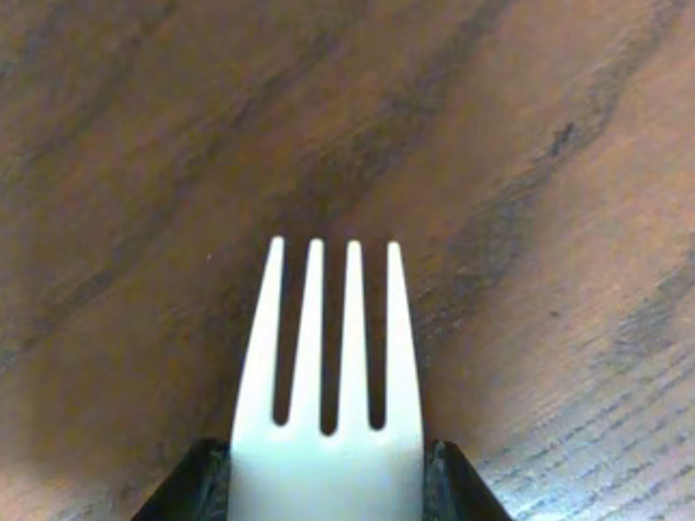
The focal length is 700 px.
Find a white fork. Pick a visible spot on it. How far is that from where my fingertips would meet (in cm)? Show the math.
Where the fingertips would meet: pixel (319, 497), depth ≈ 9.5 cm
White fork: pixel (323, 502), depth ≈ 8.7 cm
Forward = object depth − fingertip depth = 8.7 − 9.5 = -0.8 cm
Right of the fingertips ≈ 0.1 cm
Down from the fingertips ≈ -0.2 cm
Straight-line distance = √(forward² + right² + down²) = √((-0.8)² + 0.1² + (-0.2)²) = 0.8 cm
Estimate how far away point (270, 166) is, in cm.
9.5
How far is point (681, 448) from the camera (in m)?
0.097
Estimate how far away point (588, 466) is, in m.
0.097
